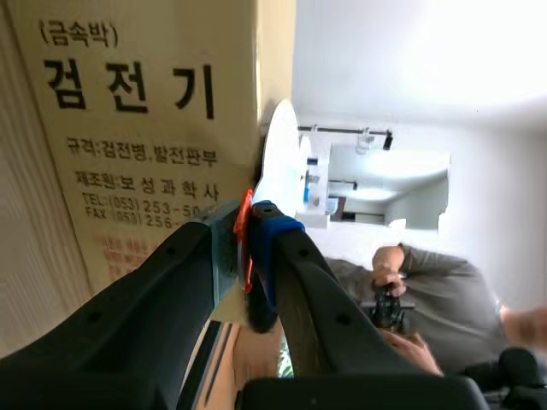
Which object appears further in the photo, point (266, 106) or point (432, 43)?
point (432, 43)

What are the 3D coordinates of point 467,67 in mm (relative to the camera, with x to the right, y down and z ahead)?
(1011, -726, 1758)

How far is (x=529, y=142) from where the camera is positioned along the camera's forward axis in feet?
8.01

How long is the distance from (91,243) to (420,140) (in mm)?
2690

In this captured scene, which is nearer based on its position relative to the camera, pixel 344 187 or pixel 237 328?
pixel 237 328

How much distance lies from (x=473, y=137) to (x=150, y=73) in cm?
284.3

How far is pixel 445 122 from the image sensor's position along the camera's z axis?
244.2 centimetres

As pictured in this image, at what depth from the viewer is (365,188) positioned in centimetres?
281.2

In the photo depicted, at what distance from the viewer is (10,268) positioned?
5.62 inches

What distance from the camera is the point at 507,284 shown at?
2.38m

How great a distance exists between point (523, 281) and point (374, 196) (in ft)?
3.98

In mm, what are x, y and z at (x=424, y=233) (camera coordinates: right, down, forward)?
(1099, 231, 2504)

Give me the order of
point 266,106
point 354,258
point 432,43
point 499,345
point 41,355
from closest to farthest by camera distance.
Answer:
point 41,355
point 266,106
point 499,345
point 432,43
point 354,258

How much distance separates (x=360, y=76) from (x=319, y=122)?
695 millimetres

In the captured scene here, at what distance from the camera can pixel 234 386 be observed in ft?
2.10

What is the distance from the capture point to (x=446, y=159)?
2.50 metres

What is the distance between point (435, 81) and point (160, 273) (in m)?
2.21

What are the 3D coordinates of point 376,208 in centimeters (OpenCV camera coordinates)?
(81.0, 4.9, 276.1)

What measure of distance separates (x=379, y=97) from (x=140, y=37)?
7.520ft

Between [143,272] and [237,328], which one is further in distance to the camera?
[237,328]

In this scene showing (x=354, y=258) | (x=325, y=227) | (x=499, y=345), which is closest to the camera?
(x=499, y=345)

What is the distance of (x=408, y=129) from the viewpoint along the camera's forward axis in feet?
8.37

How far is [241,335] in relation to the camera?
2.010 ft
